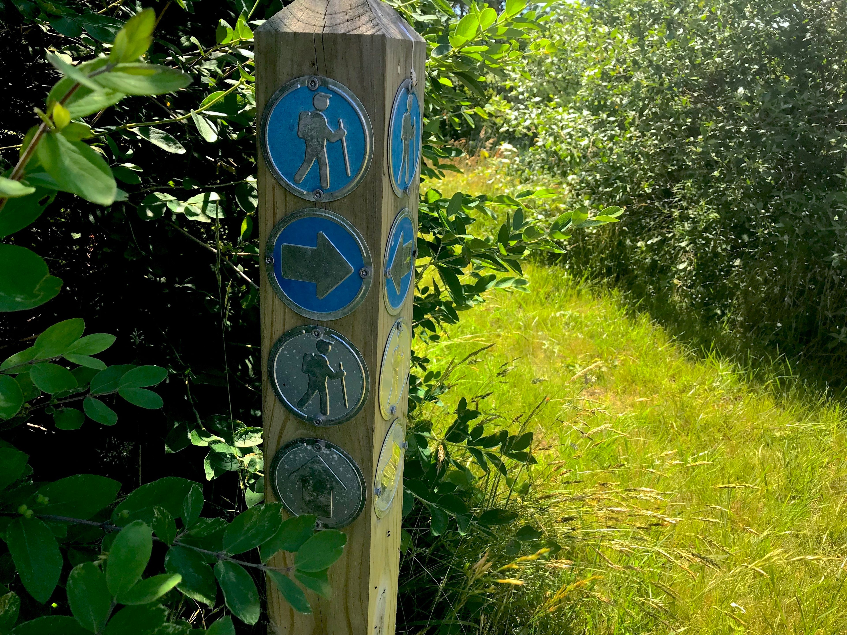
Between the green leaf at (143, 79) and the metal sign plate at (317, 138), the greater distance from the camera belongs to the metal sign plate.
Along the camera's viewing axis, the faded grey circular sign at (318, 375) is 0.791 m out.
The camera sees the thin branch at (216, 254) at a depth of 0.940 m.
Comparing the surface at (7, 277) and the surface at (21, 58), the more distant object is the surface at (21, 58).
